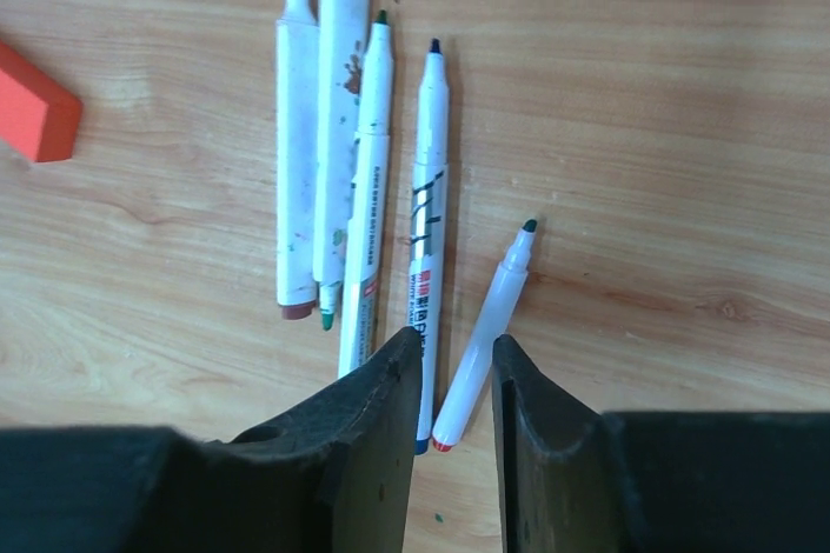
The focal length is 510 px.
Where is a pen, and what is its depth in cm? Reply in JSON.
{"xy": [433, 91], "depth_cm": 13.6}
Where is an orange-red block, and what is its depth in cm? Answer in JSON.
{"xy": [31, 111], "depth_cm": 17.1}
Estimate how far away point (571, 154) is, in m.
0.139
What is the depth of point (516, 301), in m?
0.154
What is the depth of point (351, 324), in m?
0.165
